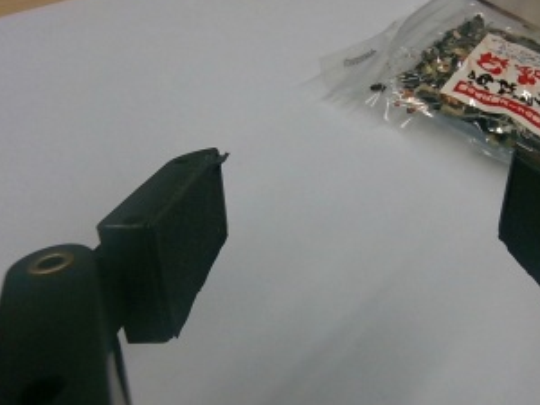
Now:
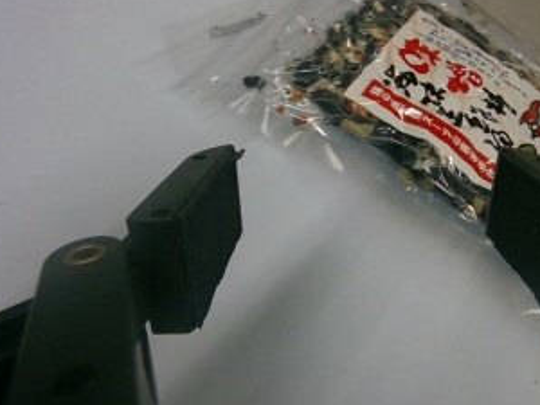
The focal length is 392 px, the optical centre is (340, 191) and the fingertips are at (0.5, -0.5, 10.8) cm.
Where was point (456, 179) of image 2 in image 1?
[530, 138]
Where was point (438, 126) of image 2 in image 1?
[513, 106]
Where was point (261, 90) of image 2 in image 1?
[383, 92]
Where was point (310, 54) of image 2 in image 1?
[412, 69]
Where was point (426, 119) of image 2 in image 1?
[504, 102]
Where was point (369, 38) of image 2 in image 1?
[453, 55]
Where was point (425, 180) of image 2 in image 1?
[508, 140]
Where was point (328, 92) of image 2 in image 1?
[427, 92]
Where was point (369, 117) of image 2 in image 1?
[460, 104]
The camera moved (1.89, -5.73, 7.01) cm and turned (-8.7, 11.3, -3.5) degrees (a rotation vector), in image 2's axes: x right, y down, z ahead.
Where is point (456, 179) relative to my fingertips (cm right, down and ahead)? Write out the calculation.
In image 1: (530, 138)
Lens distortion: small
Corrected for the turn = (530, 138) rotated by (8.7, -11.3, 3.5) degrees = (450, 91)
Parallax in y = 91 − 179 = -88 px
Pixels from centre = 91 − 191 = -100 px
Depth = (focal length × move down − pixels from centre × move ahead) / parallax = (392 × (-5.73) − (-100) × 7.01) / (-88) = (-2246.16 − (-701)) / (-88) = -1545.16 / (-88) = 17.6 cm
Right of the camera = (x − centre x) × depth / focal length = (456 − 340) × 17.6 / 392 = 5.2 cm
Down from the camera = (y − centre y) × depth / focal length = (179 − 191) × 17.6 / 392 = -0.5 cm
Offset = (right, down, depth) − fingertips = (5.2, -0.5, 17.6) − (0.5, -0.5, 10.8) = (4.7, 0.0, 6.8) cm
Between the fingers? no
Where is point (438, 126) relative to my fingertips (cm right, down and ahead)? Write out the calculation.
In image 1: (513, 106)
Lens distortion: small
Corrected for the turn = (513, 106) rotated by (8.7, -11.3, 3.5) degrees = (439, 57)
Parallax in y = 57 − 126 = -69 px
Pixels from centre = 57 − 191 = -134 px
Depth = (focal length × move down − pixels from centre × move ahead) / parallax = (392 × (-5.73) − (-134) × 7.01) / (-69) = (-2246.16 − (-939.34)) / (-69) = -1306.82 / (-69) = 18.9 cm
Right of the camera = (x − centre x) × depth / focal length = (438 − 340) × 18.9 / 392 = 4.7 cm
Down from the camera = (y − centre y) × depth / focal length = (126 − 191) × 18.9 / 392 = -3.1 cm
Offset = (right, down, depth) − fingertips = (4.7, -3.1, 18.9) − (0.5, -0.5, 10.8) = (4.2, -2.6, 8.1) cm
Between the fingers? no
